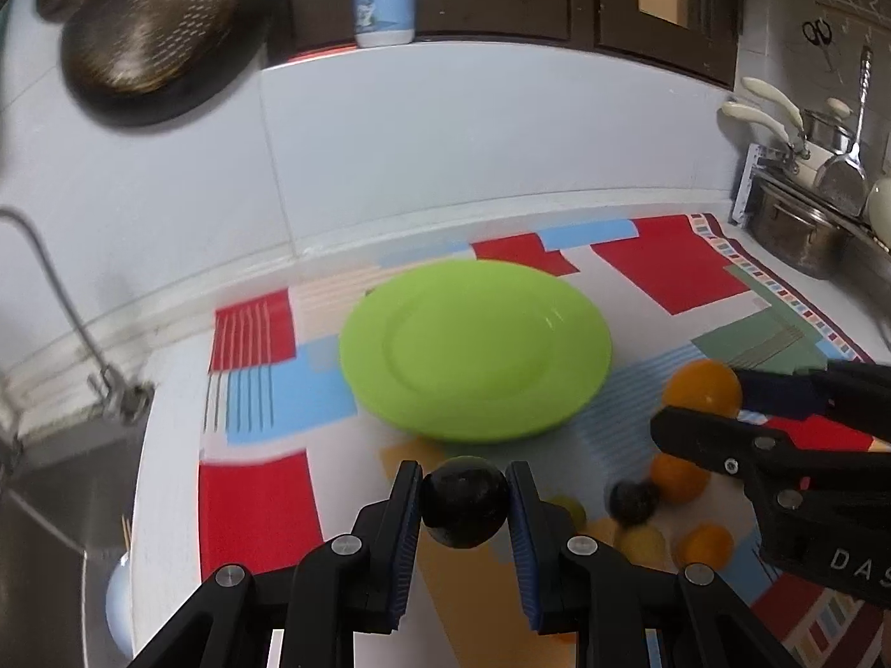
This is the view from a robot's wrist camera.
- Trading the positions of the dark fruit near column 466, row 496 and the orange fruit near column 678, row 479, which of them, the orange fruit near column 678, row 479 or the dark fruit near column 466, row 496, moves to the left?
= the orange fruit
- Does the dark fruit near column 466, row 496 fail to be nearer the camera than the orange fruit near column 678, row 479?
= no
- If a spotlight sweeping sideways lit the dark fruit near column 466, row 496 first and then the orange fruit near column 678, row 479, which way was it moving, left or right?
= right
